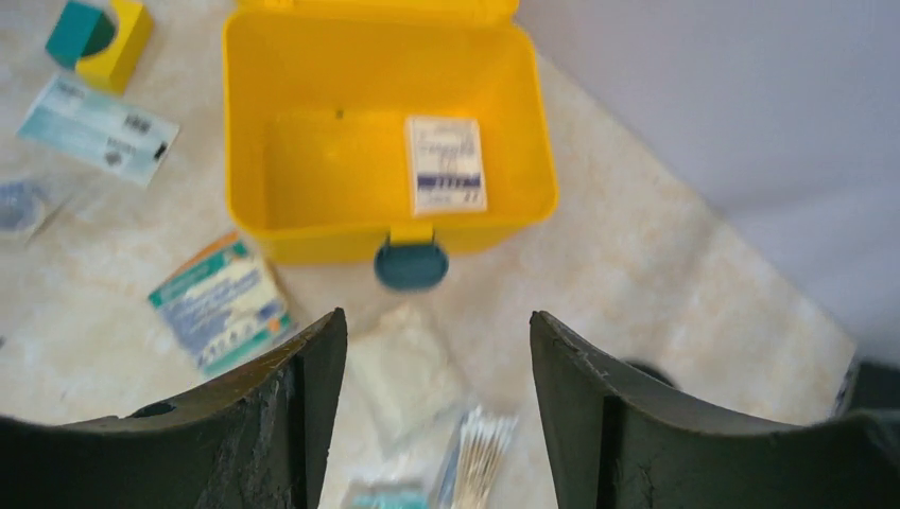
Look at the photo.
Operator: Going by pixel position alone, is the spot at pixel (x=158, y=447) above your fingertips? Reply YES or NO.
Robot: NO
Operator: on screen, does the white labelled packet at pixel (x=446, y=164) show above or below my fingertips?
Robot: above
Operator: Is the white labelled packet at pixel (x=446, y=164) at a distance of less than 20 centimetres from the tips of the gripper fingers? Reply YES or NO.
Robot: NO
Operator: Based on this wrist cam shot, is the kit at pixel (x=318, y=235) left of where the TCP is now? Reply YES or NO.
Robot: YES
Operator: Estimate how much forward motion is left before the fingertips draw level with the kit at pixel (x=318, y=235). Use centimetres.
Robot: 11.1 centimetres
